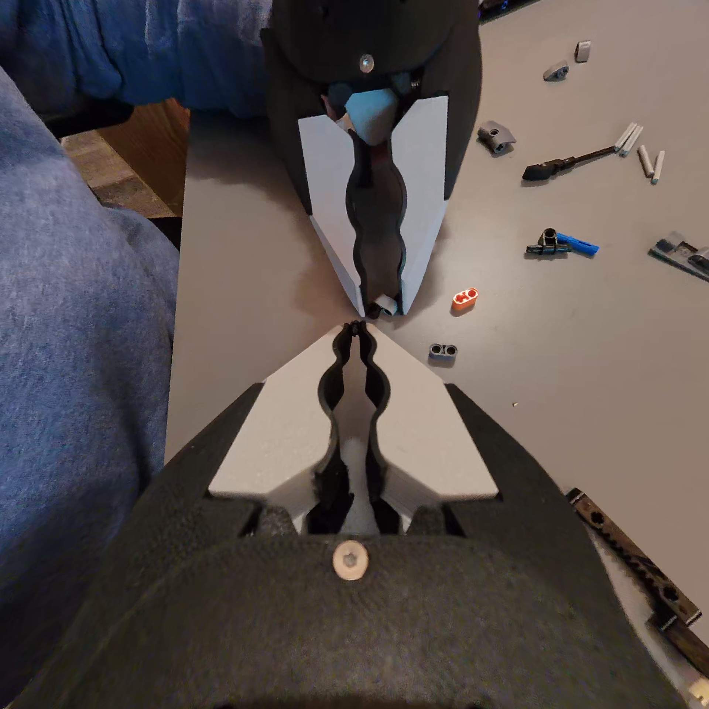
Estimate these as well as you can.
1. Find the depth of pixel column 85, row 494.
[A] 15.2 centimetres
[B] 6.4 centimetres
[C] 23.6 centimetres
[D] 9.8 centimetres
[A]
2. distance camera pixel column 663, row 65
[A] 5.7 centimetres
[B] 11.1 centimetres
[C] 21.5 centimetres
[C]
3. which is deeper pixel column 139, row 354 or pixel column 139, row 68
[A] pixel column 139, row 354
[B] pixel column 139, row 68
[B]
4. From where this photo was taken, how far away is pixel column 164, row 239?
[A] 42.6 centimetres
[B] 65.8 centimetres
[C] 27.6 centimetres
[C]
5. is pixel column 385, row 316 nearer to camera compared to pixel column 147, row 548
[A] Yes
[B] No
[B]
